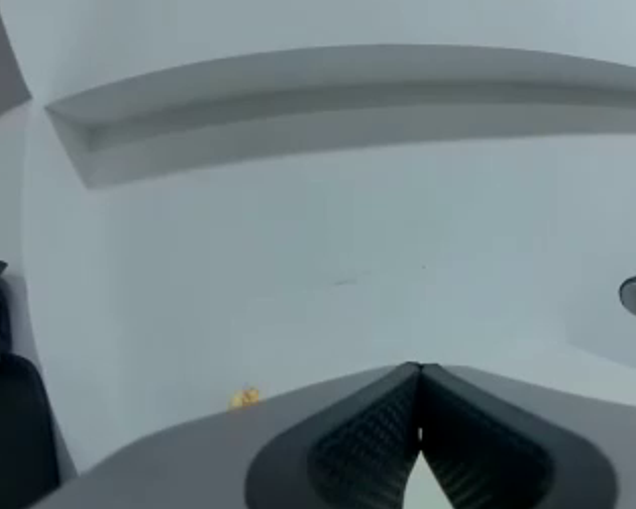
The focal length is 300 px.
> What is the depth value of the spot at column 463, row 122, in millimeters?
618 mm
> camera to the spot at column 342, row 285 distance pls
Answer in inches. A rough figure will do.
25 in
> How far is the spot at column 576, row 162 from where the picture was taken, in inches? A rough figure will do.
23 in
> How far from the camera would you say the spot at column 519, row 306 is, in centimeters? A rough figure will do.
61 cm
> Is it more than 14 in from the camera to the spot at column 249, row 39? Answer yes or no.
Yes
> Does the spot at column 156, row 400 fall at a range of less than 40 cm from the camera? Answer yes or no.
No
